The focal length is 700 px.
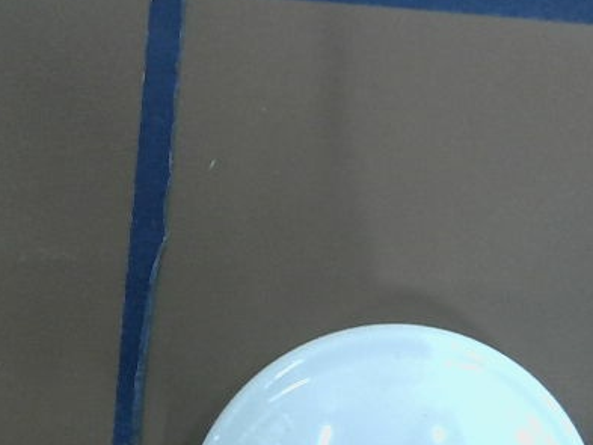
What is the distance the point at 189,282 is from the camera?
0.643 ft

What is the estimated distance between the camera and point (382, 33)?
0.189 meters

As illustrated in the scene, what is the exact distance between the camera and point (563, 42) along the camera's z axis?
0.610 ft

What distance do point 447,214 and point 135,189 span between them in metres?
0.086

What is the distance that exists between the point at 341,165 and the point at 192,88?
0.046 m

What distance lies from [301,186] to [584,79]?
0.084 meters

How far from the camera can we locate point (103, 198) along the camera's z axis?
0.644 ft

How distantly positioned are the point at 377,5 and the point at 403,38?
12mm

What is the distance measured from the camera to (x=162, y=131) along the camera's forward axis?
7.65 inches

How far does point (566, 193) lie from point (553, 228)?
10mm

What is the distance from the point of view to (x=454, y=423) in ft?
0.594

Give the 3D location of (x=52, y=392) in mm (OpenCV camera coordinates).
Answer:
(-66, 46, 200)

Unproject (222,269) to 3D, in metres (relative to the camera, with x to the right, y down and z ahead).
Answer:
(-0.020, 0.013, 0.195)

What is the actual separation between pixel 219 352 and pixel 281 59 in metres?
0.082

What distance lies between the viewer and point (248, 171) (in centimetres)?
19.3

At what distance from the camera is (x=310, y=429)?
18.4 cm

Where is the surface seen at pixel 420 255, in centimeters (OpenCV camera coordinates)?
(3.4, 0.9, 19.2)

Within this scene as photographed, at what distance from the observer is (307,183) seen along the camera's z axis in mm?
192
